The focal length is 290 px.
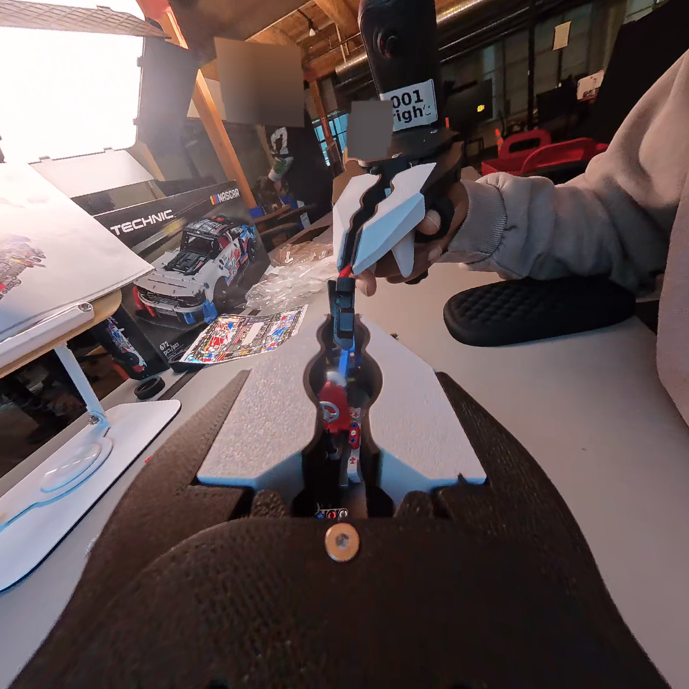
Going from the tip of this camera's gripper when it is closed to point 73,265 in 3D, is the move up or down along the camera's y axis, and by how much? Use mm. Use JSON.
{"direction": "up", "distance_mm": 83}

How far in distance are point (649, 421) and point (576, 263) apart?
0.184 meters

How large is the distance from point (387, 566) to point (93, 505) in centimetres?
38.6

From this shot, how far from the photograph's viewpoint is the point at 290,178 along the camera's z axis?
5.993ft

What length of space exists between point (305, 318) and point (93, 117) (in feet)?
1.578

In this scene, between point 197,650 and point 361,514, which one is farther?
point 361,514

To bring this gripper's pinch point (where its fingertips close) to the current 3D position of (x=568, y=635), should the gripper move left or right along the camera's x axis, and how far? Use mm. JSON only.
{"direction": "right", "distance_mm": 31}

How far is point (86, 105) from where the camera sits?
1.497ft

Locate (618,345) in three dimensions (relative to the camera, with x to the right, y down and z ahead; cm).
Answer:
(25.6, 0.1, 27.0)

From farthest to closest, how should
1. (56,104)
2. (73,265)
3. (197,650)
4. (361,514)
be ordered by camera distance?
(56,104), (73,265), (361,514), (197,650)

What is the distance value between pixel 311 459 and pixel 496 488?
0.042 metres

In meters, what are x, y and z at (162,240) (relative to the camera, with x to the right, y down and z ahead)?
(-0.330, -0.188, 0.522)

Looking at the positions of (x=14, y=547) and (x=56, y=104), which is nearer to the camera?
(x=14, y=547)

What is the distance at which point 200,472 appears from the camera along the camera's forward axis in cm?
6.5

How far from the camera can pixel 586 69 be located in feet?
14.374

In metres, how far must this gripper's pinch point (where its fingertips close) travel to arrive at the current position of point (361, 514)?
0.150

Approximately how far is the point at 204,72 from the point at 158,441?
5889mm

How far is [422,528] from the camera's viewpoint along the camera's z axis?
5.2 centimetres

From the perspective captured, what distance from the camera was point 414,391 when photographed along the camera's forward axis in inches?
3.44

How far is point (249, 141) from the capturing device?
489.6 centimetres

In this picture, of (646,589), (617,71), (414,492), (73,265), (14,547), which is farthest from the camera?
(617,71)

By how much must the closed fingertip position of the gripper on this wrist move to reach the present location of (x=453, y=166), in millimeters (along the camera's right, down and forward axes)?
(69, -98, 30)

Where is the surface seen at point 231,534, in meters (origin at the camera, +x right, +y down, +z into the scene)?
(-0.020, 0.034, 0.051)

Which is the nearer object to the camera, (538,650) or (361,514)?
(538,650)

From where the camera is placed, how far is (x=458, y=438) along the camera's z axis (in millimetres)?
73

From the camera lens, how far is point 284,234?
1.115 metres

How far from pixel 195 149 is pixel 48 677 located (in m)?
5.017
